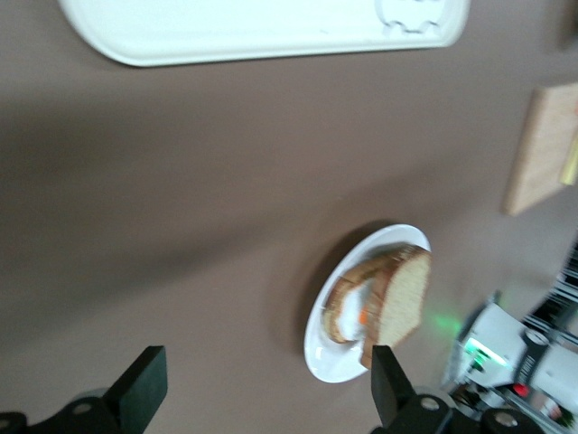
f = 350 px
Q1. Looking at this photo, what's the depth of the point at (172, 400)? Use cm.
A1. 32.7 cm

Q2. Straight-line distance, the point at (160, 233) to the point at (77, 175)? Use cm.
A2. 6.9 cm

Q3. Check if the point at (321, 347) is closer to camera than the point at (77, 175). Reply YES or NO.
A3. NO

